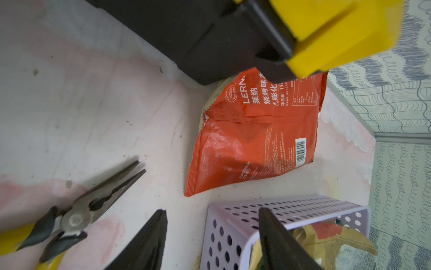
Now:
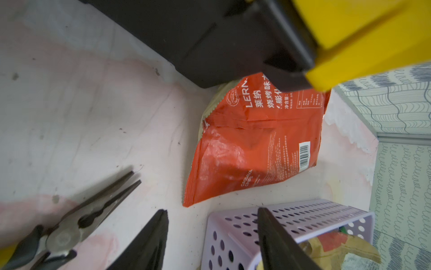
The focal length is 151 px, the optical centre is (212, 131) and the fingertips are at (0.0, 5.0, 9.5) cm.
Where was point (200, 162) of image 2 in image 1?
[200, 154]
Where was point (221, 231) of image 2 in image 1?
[221, 218]
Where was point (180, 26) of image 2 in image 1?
[183, 27]
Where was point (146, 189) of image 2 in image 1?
[150, 178]
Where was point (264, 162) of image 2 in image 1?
[262, 156]
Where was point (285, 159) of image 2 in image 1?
[282, 154]
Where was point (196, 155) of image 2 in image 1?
[196, 147]
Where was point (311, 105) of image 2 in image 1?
[306, 102]
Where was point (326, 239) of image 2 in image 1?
[320, 227]
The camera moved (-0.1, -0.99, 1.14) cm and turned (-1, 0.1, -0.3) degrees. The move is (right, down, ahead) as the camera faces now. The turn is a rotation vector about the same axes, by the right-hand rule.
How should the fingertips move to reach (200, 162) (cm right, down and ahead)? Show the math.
In image 1: (200, 154)
Lens distortion: small, but non-square pixels can throw off triangulation
Depth ≈ 15.5 cm
Right of the camera ≈ -1.3 cm
Down from the camera ≈ 3.0 cm
From the fingertips = (right, down, depth) − fingertips = (-1.3, 3.0, 15.5) − (0.0, 5.0, 9.5) = (-1.3, -2.0, 6.0) cm
Between the fingers? no
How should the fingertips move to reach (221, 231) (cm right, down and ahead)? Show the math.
In image 1: (221, 218)
Lens distortion: small
Corrected for the turn = (221, 218) rotated by (1, -0.1, 0.3) degrees = (220, 215)
Shift in y = 215 − 231 = -16 px
Pixels from centre = 215 − 131 = 84 px
Depth = (focal length × move down − pixels from centre × move ahead) / shift = (151 × (-0.99) − 84 × 1.14) / (-16) = (-149.49 − 95.76) / (-16) = -245.25 / (-16) = 15.3 cm
Right of the camera ≈ 0.9 cm
Down from the camera ≈ 9.5 cm
From the fingertips = (right, down, depth) − fingertips = (0.9, 9.5, 15.3) − (0.0, 5.0, 9.5) = (0.9, 4.5, 5.8) cm
Between the fingers? no
